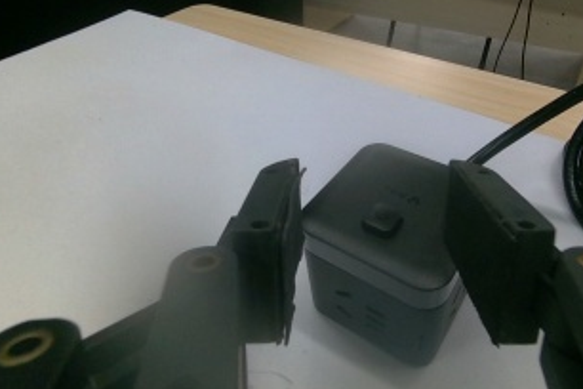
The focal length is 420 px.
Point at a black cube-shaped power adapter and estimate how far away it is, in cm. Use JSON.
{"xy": [381, 246], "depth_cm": 14.1}
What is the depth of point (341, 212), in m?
0.153
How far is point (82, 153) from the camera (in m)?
0.286
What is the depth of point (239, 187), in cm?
24.9
